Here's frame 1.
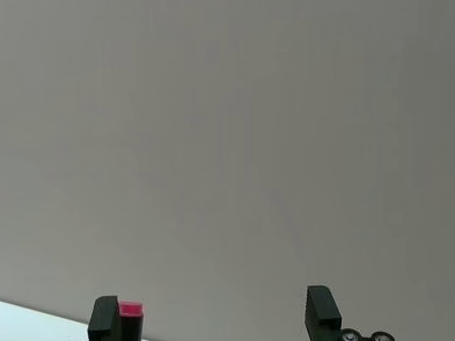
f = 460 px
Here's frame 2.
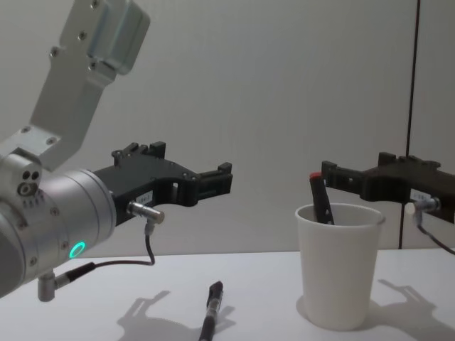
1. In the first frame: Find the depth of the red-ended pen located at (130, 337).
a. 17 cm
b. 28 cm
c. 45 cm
a. 17 cm
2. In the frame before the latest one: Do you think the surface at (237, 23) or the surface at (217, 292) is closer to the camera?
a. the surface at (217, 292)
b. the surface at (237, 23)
b. the surface at (237, 23)
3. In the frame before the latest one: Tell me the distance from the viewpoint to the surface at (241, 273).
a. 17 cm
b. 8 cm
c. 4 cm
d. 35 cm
d. 35 cm
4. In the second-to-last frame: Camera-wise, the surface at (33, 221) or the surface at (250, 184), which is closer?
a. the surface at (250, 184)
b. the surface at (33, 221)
a. the surface at (250, 184)
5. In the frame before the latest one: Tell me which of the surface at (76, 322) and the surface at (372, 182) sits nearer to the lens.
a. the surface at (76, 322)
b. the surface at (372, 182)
b. the surface at (372, 182)
